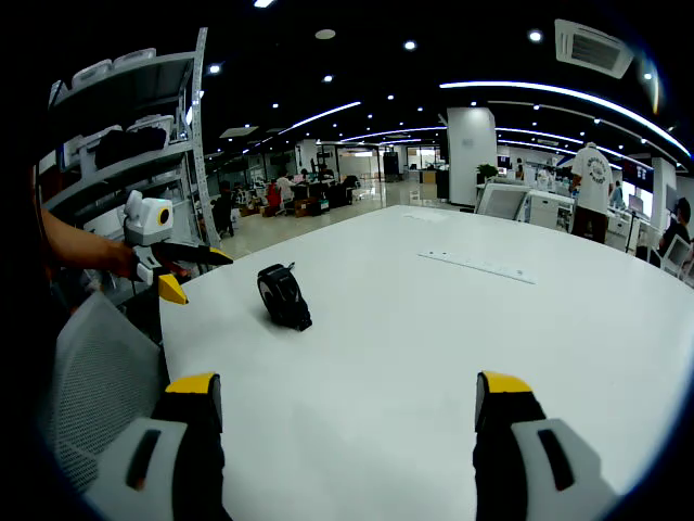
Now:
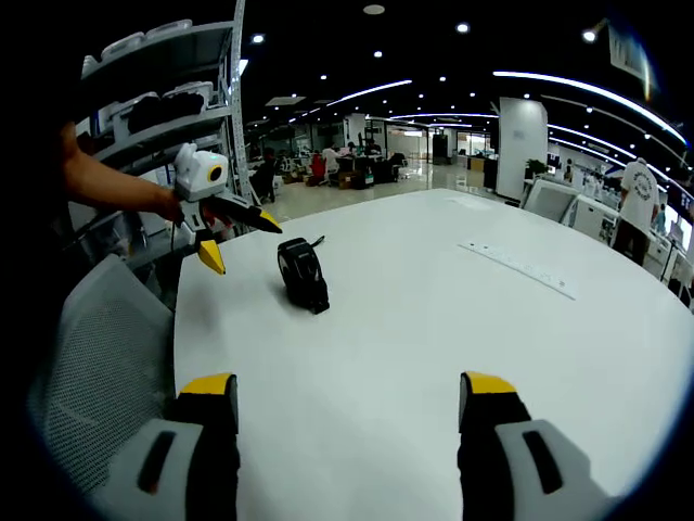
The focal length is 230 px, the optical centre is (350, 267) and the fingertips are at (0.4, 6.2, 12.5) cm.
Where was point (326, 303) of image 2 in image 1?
[309, 321]
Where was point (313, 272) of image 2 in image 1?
[294, 294]
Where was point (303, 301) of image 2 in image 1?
[287, 320]
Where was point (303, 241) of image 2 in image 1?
[280, 266]
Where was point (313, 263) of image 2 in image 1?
[294, 285]
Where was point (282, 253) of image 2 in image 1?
[263, 279]
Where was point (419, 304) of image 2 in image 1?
[393, 311]
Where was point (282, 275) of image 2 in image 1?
[263, 300]
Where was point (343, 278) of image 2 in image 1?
[319, 298]
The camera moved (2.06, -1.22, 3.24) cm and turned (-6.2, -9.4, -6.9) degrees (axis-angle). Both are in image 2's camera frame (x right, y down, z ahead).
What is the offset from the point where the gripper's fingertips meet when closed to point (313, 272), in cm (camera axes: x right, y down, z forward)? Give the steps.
Same point in image 1: (294, 294)
Lens distortion: too large to triangulate
Estimated depth ≈ 30.9 cm
Right of the camera = (x - centre x) * depth / focal length = (313 - 350) * 30.9 / 230 = -5.0 cm
Down from the camera = (y - centre y) * depth / focal length = (272 - 267) * 30.9 / 230 = 0.7 cm
From the fingertips = (right, down, depth) - fingertips = (-5.0, 0.7, 30.9) - (0.4, 6.2, 12.5) = (-5.4, -5.5, 18.4) cm
Would closing now pinch that exact spot? no
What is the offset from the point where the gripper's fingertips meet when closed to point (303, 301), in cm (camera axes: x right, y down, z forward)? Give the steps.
Same point in image 1: (287, 320)
Lens distortion: too large to triangulate
Estimated depth ≈ 31.9 cm
Right of the camera ≈ -6.8 cm
Down from the camera ≈ 4.8 cm
From the fingertips = (right, down, depth) - fingertips = (-6.8, 4.8, 31.9) - (0.4, 6.2, 12.5) = (-7.2, -1.4, 19.4) cm
Would closing now pinch that exact spot? no
